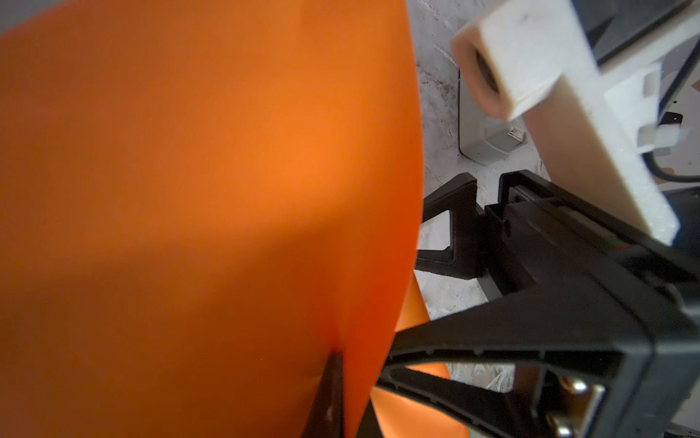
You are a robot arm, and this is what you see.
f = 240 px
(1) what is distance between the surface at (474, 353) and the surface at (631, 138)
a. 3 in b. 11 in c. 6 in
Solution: a. 3 in
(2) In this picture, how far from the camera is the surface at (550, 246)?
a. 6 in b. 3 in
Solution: b. 3 in
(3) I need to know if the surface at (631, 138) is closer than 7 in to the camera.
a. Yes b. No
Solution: a. Yes
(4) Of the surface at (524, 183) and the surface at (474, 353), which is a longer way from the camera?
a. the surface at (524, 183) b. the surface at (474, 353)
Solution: a. the surface at (524, 183)
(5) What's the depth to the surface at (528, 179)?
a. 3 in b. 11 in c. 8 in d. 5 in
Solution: d. 5 in
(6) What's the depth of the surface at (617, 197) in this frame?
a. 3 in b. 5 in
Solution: a. 3 in
